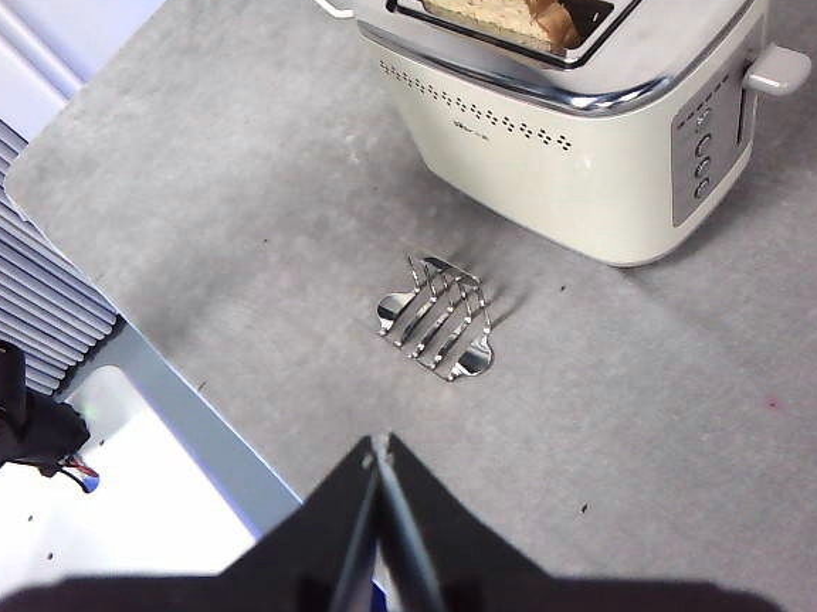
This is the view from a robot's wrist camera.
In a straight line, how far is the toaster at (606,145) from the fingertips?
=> 29.0 cm.
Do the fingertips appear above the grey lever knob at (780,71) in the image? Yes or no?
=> No.
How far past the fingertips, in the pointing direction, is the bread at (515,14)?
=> 29.2 cm.
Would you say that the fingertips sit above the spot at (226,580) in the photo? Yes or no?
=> Yes.
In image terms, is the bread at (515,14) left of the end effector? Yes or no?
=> No.
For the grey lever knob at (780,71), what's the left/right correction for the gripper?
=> 21.7 cm right.
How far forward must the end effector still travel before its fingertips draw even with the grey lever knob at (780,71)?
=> 26.9 cm.
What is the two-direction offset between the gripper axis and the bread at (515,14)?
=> 7.5 cm right, 10.5 cm up.
